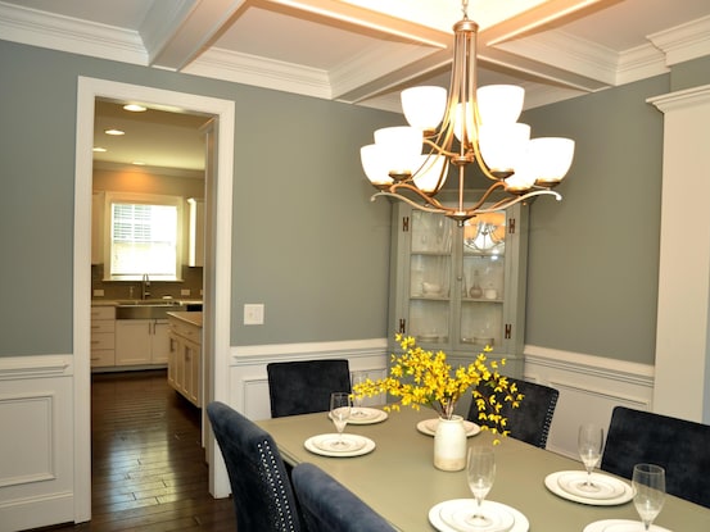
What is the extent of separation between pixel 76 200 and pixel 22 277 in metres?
0.46

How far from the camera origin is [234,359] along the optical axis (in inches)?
139

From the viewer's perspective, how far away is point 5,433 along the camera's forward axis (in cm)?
298

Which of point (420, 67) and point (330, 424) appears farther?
point (420, 67)

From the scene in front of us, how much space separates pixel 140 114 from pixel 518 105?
155 inches

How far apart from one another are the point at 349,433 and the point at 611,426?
3.30 ft

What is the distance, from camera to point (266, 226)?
3615mm

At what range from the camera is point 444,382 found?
1.97 metres

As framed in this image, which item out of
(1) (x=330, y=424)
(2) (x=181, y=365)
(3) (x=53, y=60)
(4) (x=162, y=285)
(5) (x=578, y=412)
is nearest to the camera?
(1) (x=330, y=424)

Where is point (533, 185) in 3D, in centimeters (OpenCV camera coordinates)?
(64, -29, 212)

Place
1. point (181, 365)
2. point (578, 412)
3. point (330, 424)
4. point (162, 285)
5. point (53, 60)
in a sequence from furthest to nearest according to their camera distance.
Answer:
1. point (162, 285)
2. point (181, 365)
3. point (578, 412)
4. point (53, 60)
5. point (330, 424)

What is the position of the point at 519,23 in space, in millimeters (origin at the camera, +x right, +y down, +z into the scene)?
(701, -1034, 2528)

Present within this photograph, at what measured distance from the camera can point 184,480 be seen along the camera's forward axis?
3849 millimetres

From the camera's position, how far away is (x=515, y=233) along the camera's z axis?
3760 mm

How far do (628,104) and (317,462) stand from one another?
2.65 metres

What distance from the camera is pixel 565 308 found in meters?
3.66

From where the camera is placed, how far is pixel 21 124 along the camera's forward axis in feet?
9.72

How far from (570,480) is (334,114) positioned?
2.69m

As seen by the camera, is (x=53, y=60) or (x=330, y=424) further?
(x=53, y=60)

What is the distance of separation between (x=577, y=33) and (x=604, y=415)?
212 centimetres

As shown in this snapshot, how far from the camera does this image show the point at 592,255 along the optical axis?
3518 millimetres

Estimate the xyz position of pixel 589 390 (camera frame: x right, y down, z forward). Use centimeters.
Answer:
(139, 73, 349)

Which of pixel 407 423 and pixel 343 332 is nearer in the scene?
pixel 407 423
